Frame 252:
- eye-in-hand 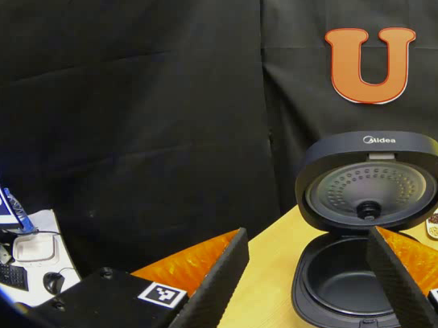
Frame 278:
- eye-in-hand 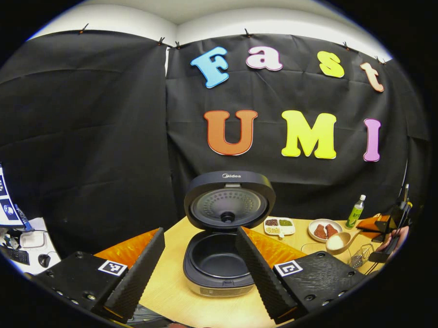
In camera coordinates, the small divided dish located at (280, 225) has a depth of 627 mm.
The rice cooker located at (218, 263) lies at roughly 378 mm from the camera.
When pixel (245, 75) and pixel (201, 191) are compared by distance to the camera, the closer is pixel (201, 191).
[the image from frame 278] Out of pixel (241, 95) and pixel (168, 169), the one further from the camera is pixel (168, 169).
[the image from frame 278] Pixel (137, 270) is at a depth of 64 mm.
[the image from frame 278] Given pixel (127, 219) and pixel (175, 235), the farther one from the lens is pixel (127, 219).
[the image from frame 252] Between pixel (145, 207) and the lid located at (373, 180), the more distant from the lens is pixel (145, 207).
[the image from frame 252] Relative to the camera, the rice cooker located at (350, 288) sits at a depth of 360 mm.
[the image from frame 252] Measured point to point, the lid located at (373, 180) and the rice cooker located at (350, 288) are 236 mm apart.
